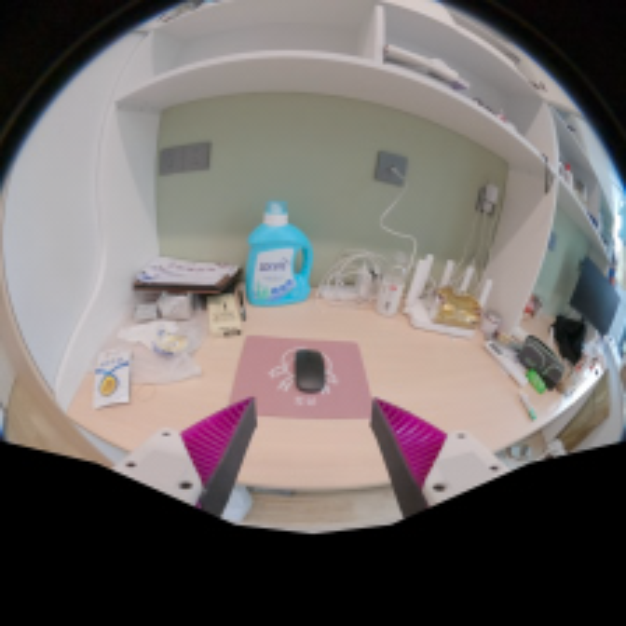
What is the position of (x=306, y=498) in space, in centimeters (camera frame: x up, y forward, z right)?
(-82.2, 84.1, -3.3)

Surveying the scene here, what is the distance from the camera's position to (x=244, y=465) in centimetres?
30.3

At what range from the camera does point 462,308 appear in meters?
0.608

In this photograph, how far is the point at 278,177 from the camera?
594 mm

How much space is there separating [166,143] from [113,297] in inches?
18.60

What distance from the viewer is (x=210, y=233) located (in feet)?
2.199

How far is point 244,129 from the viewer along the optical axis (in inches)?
19.94

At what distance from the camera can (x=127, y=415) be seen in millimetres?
315

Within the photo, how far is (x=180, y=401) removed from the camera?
0.375 m

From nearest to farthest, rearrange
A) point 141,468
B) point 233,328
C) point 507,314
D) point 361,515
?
1. point 141,468
2. point 233,328
3. point 507,314
4. point 361,515

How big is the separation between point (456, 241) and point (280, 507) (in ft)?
4.111

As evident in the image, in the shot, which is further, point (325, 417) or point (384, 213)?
point (384, 213)

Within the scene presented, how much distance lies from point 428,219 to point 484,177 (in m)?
0.290

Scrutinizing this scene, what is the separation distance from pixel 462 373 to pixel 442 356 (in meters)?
0.072

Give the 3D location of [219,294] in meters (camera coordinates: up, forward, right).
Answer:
(0.047, 0.626, -0.253)

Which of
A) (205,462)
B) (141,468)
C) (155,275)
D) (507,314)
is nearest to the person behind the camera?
(141,468)

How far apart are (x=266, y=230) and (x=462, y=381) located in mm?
596

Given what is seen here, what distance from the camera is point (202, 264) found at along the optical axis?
0.701 metres

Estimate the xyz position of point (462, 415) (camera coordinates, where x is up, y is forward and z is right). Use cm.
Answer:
(-21.4, 40.5, 31.0)

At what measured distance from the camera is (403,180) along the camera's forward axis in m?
0.597

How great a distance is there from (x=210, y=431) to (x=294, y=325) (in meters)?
0.502

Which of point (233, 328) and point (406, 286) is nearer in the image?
point (233, 328)

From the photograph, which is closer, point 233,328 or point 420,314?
point 233,328
